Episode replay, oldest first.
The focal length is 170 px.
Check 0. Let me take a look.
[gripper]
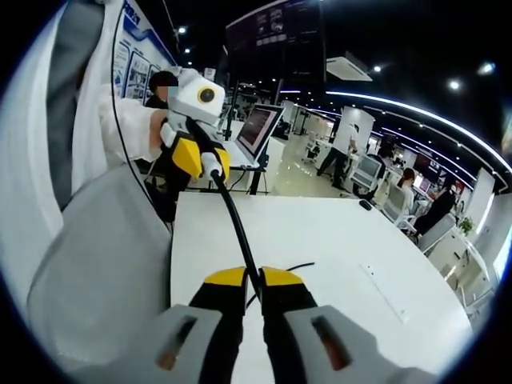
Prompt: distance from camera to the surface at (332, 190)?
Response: around 320 centimeters

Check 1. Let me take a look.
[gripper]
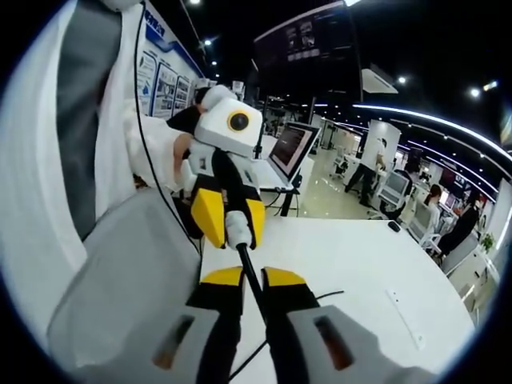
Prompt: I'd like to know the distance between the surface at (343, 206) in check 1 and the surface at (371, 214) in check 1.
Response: around 64 centimeters

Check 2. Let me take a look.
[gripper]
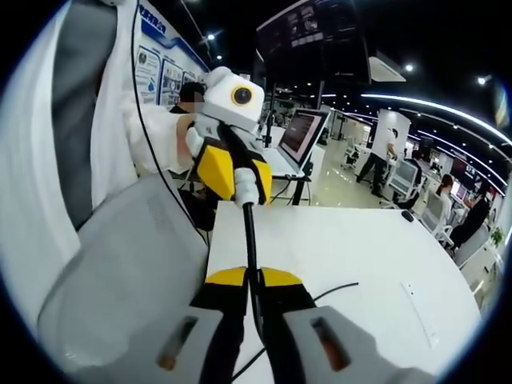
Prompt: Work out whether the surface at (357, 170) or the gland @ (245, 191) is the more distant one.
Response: the surface at (357, 170)

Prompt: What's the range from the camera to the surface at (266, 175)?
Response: around 15 centimeters

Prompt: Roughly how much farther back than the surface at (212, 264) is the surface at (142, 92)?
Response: around 106 centimeters

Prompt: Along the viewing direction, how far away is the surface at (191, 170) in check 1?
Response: around 15 centimeters

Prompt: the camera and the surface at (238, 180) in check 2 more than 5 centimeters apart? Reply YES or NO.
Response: YES

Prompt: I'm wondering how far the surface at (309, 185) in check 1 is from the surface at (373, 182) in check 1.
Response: around 146 centimeters

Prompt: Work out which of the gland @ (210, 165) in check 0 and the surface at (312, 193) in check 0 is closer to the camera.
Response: the gland @ (210, 165) in check 0

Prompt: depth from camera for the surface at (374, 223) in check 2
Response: around 62 centimeters

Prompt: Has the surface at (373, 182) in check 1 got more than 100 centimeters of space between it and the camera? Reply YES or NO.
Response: YES

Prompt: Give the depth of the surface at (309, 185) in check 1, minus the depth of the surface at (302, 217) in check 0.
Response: 276 centimeters

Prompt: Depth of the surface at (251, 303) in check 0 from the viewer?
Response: around 31 centimeters

